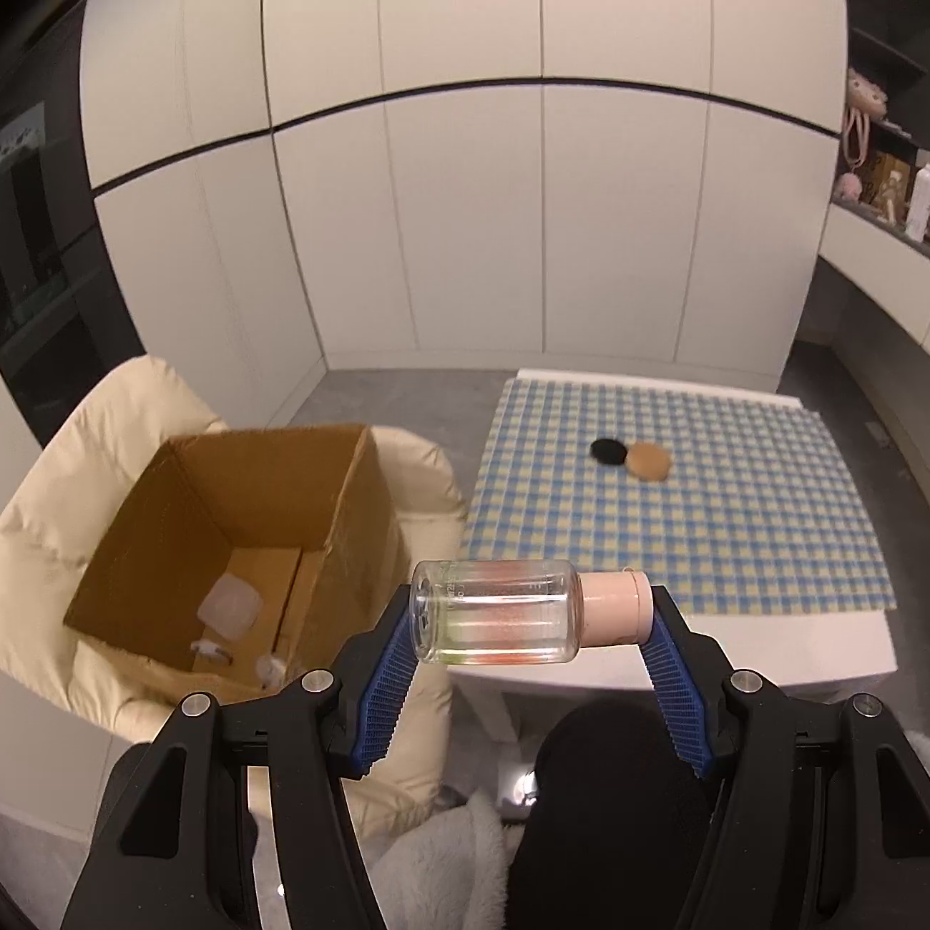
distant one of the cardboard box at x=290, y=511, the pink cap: The cardboard box.
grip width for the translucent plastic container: 2.5 cm.
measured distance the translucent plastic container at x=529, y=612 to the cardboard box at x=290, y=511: 49.4 cm.
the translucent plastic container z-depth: 9.8 cm.
